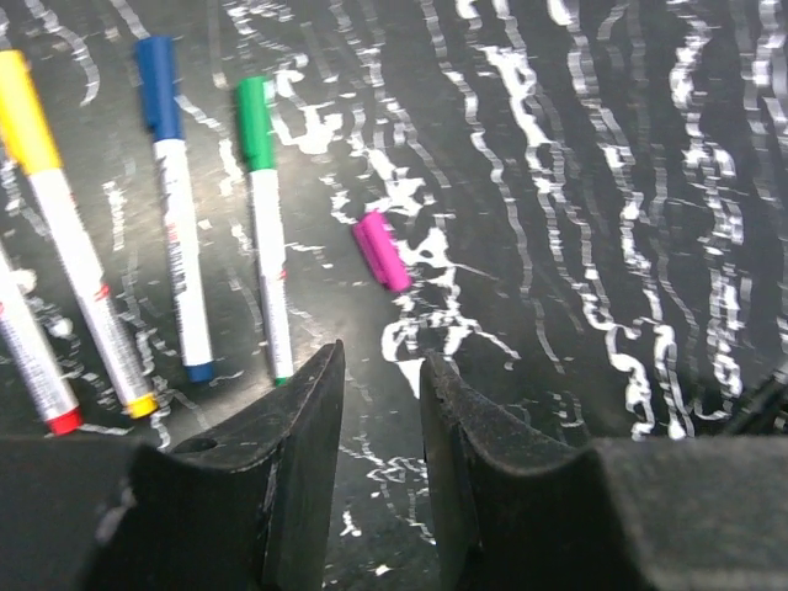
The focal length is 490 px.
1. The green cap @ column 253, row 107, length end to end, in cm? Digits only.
3.9
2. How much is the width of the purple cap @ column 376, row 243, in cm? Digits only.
1.5
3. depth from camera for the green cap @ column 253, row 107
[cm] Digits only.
20.5
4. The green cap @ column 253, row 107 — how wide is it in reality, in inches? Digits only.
0.5
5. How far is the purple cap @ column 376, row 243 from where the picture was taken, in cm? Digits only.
23.5
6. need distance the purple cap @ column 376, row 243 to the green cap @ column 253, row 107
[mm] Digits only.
81
